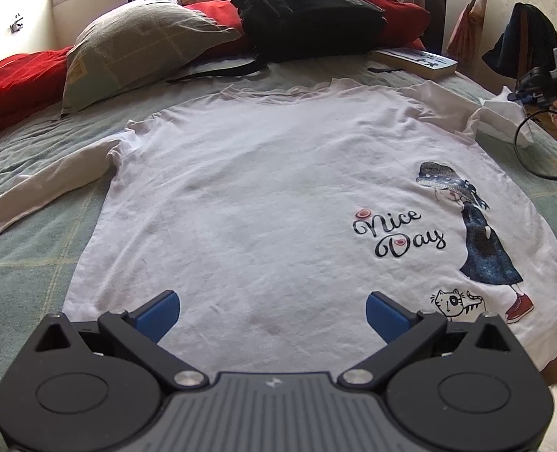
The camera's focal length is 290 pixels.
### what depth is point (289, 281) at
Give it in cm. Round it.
19 cm

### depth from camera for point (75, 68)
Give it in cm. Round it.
49 cm

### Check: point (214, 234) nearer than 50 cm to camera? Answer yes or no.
Yes

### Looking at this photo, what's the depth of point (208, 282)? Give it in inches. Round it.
7 in

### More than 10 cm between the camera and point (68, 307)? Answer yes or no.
Yes

